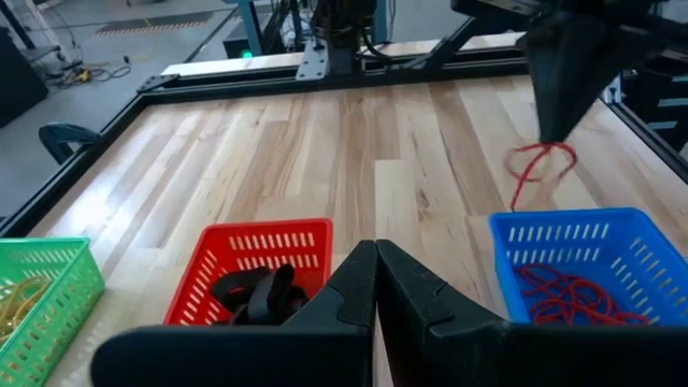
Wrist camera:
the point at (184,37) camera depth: 3.837 metres.
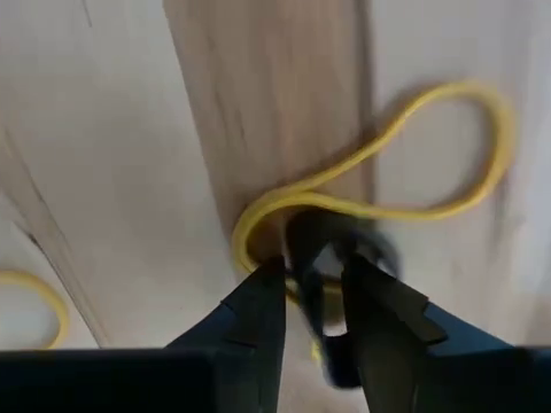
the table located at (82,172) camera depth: 0.095 metres.
